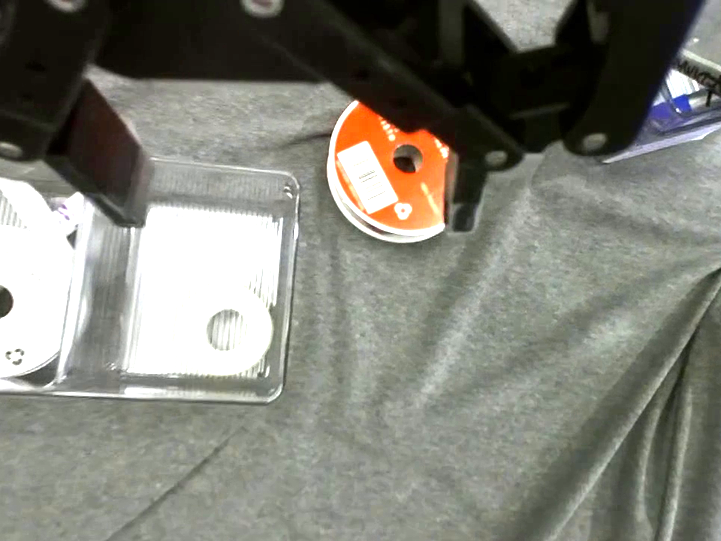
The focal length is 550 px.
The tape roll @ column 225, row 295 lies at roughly 34.7 cm from the camera.
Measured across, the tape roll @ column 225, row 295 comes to 5.9 cm.
